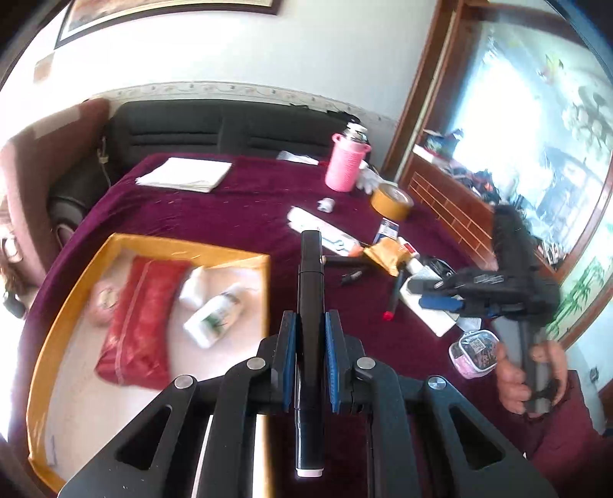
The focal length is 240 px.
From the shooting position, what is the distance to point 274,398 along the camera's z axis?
0.211 ft

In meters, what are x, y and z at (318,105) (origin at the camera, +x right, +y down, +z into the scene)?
(0.078, -1.138, 1.470)

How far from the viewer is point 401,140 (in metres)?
1.539

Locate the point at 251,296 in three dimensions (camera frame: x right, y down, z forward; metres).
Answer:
(-0.063, 0.042, 0.260)

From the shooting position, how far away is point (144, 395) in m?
0.148

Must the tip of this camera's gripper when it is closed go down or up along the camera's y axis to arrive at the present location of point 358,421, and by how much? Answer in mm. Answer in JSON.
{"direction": "down", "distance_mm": 129}

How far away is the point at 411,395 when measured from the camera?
0.063 metres

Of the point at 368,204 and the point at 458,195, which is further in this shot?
the point at 458,195

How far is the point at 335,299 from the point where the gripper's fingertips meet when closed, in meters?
0.192

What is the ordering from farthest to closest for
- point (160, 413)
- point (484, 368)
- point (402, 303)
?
point (402, 303) → point (484, 368) → point (160, 413)

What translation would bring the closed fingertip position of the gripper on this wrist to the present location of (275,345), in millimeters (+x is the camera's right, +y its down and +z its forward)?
(-13, 1, -38)

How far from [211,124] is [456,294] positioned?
148.8 cm

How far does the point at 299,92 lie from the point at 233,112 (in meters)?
0.528

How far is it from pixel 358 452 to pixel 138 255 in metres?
0.339

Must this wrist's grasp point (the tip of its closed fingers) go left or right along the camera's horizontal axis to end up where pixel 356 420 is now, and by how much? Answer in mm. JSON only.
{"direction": "right", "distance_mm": 50}

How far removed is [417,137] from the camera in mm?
1340

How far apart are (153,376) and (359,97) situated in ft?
6.461

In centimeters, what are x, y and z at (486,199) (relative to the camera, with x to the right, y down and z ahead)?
(88.3, -29.4, 88.9)

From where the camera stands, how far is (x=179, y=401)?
0.054 m

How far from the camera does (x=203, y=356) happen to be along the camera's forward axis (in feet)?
0.664

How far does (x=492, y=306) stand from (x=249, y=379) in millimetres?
287

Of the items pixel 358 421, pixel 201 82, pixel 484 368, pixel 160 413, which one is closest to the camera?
pixel 160 413

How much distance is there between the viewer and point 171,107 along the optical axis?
105.0 centimetres

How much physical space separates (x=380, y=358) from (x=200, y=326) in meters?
0.207

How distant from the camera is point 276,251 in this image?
361 millimetres

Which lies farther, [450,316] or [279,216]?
[279,216]

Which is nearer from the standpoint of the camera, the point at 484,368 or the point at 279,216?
the point at 484,368
